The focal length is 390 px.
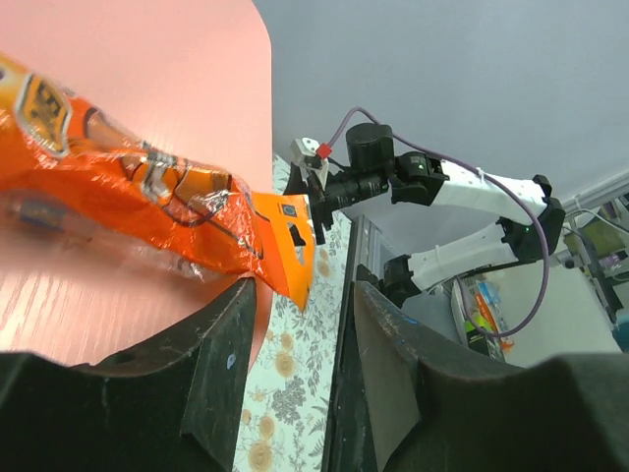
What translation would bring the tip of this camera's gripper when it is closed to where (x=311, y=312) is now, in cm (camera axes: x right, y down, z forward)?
(1.0, 12.3, 59.9)

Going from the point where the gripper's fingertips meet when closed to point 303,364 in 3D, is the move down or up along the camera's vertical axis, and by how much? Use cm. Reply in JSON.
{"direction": "down", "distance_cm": 19.8}

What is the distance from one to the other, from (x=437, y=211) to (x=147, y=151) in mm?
1004

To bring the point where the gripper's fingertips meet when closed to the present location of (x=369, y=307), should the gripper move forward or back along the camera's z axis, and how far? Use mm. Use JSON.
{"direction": "back", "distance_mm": 40}

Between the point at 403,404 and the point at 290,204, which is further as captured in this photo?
the point at 290,204

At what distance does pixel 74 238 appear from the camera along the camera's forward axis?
0.126 m

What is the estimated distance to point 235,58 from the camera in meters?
0.265

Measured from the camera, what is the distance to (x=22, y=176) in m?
0.100

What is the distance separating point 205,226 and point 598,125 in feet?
3.203

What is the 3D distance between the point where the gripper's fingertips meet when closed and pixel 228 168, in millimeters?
85

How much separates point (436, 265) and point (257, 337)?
2.162 ft

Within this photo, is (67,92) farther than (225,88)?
No

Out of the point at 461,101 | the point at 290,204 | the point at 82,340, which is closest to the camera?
the point at 82,340

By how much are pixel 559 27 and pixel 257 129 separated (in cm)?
76.6

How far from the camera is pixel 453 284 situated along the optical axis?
1.267 meters

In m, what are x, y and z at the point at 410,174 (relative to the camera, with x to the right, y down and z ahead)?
(0.159, -0.100, 0.592)

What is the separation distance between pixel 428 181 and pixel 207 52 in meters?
0.437

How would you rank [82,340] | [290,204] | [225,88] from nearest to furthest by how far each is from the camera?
[82,340]
[290,204]
[225,88]

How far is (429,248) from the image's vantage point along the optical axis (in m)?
1.134

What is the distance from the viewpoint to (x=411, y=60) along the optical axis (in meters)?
0.797

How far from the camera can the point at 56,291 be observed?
4.54 inches

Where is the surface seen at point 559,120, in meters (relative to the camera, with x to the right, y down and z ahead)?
(0.547, -0.257, 0.823)

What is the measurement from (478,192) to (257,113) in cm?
47.5

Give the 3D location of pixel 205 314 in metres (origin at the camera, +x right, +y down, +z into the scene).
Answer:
(-0.027, 0.020, 0.102)

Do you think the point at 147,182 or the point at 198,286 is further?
the point at 198,286

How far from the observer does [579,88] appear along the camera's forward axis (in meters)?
0.776

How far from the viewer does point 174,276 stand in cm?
14.7
